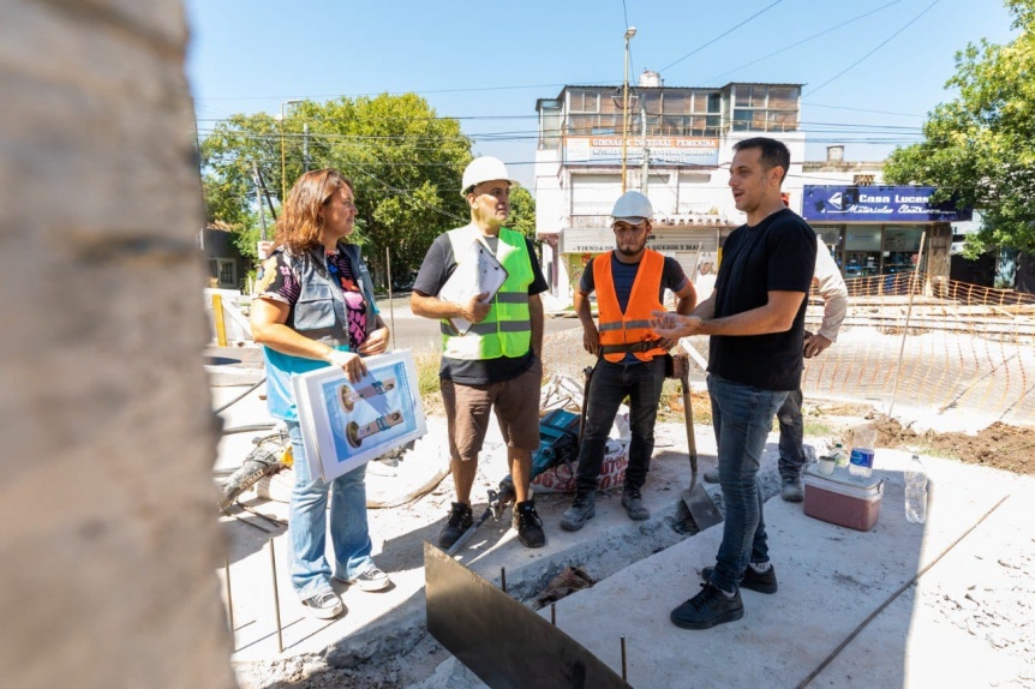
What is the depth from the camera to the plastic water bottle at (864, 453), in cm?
377.7
